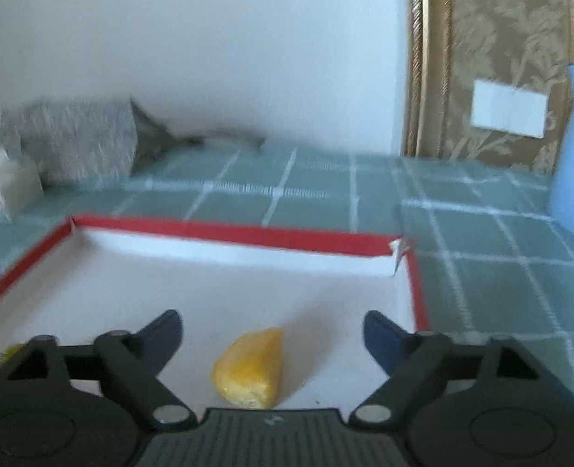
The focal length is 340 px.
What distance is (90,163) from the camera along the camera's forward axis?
1.481ft

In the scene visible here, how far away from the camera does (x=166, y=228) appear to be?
29.9 cm

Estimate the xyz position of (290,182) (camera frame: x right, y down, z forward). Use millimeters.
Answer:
(4, -66, 446)

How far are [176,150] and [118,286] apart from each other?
0.366m

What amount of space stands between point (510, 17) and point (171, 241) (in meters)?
0.683

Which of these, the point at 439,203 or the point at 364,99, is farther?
the point at 364,99

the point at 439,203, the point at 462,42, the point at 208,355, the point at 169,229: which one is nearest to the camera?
the point at 208,355

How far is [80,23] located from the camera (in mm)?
620

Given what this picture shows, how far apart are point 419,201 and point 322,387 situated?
28.9 centimetres

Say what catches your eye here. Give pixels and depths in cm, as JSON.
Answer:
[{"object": "red box", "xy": [237, 231], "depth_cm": 28.7}]

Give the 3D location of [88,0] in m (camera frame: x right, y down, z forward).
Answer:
(-0.473, -0.567, 0.589)

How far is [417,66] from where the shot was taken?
0.521 m

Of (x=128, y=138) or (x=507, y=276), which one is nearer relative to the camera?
(x=507, y=276)

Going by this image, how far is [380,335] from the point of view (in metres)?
0.114

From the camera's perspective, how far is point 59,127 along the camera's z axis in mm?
434

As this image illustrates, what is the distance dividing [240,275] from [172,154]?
36.5 cm

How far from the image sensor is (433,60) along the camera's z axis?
51.4 cm

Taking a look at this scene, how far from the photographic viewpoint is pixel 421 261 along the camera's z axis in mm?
297
